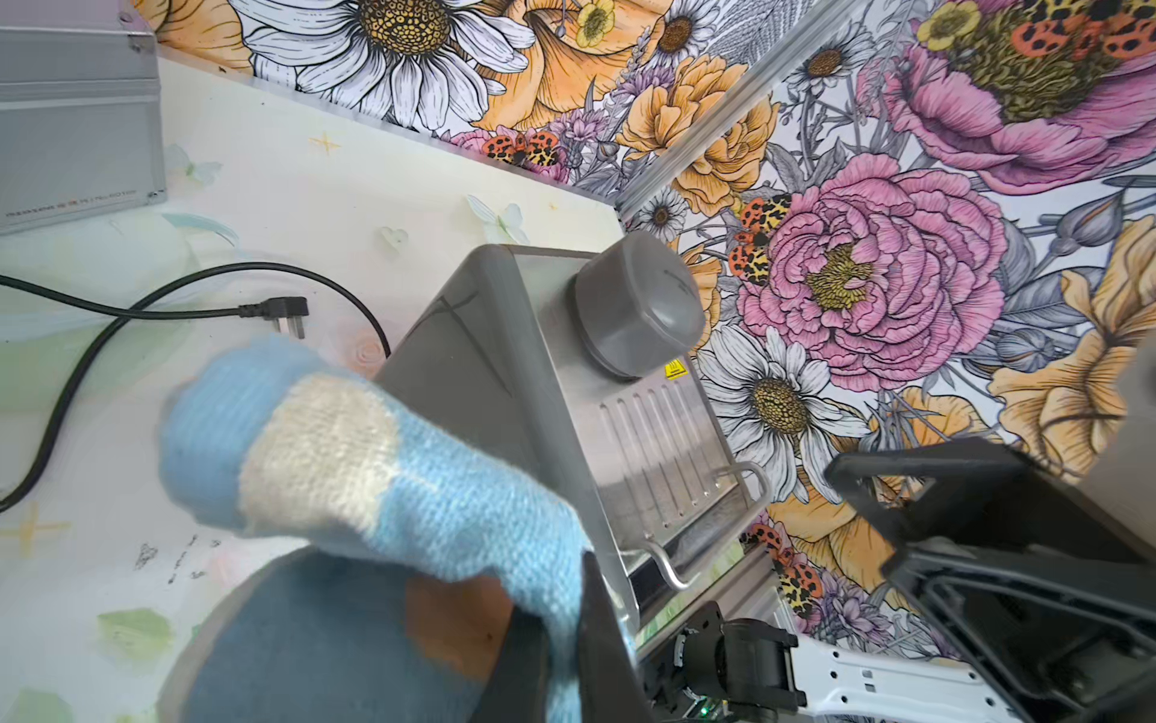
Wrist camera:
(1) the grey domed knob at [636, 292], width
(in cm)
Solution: About 6.8 cm.
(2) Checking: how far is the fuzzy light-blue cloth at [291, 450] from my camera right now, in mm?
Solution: About 76 mm.
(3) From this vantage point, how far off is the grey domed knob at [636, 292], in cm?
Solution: About 20.6 cm.
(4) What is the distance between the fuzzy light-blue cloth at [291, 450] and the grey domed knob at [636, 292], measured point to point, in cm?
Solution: About 16.3 cm.
